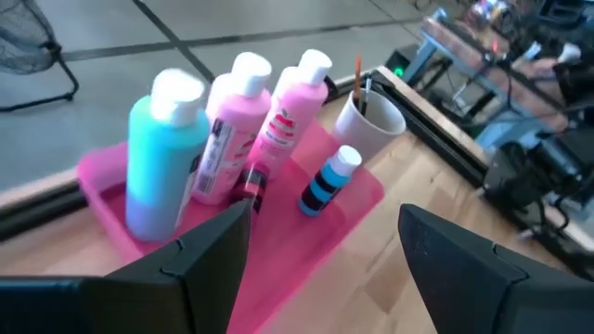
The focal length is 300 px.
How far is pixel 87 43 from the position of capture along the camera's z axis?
5.285ft

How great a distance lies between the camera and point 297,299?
29.7 centimetres

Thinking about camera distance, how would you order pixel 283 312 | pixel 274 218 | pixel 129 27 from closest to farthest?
pixel 283 312, pixel 274 218, pixel 129 27

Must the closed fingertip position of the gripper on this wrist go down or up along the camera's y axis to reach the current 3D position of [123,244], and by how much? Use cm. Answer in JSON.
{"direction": "down", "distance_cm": 3.9}

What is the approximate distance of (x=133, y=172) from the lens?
0.209 metres

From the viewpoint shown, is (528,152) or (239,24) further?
(239,24)

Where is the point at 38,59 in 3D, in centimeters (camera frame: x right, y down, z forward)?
(-94.8, -39.9, 108.3)

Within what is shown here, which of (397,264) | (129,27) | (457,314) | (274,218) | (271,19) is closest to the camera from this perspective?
(457,314)

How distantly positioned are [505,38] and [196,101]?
6.017 ft

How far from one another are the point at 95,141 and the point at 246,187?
49.02 inches

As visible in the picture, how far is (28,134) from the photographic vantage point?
3.797ft

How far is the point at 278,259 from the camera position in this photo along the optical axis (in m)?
0.317

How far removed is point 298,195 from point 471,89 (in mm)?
3126

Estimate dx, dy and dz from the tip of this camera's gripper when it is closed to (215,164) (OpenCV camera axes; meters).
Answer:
(-0.085, -0.023, 0.161)

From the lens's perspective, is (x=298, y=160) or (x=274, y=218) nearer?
(x=274, y=218)

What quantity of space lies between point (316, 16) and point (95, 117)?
8.620 feet

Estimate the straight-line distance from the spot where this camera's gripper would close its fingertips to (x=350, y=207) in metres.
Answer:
0.289

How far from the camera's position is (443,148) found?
601 millimetres

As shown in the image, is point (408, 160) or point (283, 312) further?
point (408, 160)

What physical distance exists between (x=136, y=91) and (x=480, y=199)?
158.7 cm

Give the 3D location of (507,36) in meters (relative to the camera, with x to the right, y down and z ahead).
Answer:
(1.039, -0.663, 1.482)

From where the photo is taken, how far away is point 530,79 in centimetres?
137.4

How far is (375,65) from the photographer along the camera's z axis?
120.23 inches

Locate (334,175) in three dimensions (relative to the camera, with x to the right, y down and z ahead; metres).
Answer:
(0.037, 0.007, 0.317)

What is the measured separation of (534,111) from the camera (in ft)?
4.389

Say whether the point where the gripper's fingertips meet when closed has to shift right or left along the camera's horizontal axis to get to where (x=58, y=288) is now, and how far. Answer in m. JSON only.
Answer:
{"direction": "left", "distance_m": 0.038}

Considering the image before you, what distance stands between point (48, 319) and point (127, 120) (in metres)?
1.583
